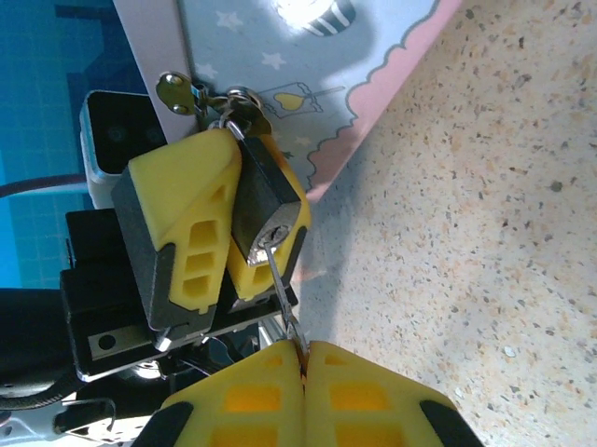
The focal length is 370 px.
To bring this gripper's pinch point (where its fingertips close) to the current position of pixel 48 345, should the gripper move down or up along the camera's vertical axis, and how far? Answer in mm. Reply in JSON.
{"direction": "down", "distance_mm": 26}

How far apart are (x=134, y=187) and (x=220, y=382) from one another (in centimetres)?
7.0

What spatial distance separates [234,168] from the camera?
109 millimetres

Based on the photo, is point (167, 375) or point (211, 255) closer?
point (211, 255)

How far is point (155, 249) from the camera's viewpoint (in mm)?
107

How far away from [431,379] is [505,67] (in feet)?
0.470

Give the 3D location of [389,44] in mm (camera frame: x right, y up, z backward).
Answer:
(22, 45, -89)

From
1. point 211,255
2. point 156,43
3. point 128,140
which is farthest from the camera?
point 128,140

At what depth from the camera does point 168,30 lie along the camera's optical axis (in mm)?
92

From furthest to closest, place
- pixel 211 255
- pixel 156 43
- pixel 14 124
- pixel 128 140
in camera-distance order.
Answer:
pixel 14 124, pixel 128 140, pixel 211 255, pixel 156 43

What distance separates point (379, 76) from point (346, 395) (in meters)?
0.081

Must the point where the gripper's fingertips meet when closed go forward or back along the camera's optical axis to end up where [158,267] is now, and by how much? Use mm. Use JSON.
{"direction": "forward", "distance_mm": 18}

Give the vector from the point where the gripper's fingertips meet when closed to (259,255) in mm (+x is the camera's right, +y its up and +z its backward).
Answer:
(-15, 25, -28)

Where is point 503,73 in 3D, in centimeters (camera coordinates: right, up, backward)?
(7.0, 5.3, -12.5)

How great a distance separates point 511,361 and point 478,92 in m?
0.100

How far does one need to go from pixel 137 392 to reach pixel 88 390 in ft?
0.099

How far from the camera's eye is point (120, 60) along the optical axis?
633mm

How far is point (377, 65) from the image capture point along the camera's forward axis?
9.6 cm

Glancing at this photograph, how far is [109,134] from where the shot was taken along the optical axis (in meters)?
0.174

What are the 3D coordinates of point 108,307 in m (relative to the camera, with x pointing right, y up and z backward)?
(-0.077, -0.032, -0.145)

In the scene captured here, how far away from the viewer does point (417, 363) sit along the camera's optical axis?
19.2 cm

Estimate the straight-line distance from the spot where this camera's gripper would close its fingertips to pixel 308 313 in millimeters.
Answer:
298

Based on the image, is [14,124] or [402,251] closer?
[402,251]

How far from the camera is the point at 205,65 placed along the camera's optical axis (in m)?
0.104

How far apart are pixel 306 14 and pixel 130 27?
0.044 meters

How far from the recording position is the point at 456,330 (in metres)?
0.160

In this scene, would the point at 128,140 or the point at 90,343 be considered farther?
the point at 128,140
